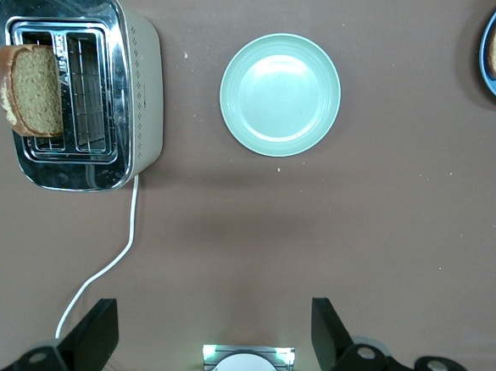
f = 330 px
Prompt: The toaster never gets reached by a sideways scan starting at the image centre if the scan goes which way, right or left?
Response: Right.

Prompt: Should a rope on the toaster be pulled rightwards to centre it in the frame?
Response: Yes.

